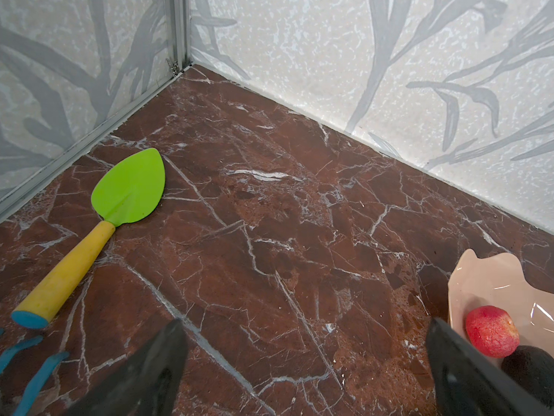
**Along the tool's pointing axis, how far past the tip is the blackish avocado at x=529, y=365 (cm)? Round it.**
12 cm

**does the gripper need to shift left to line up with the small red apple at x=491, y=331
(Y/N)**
N

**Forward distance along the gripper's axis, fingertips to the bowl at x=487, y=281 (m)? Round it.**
0.22 m

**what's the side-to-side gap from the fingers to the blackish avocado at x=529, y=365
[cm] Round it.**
28 cm right

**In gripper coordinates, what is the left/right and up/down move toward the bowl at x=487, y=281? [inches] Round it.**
11 in right, 8 in down

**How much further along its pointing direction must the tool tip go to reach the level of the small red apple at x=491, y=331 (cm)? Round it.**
15 cm

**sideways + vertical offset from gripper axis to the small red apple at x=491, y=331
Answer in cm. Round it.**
24 cm right, 21 cm down

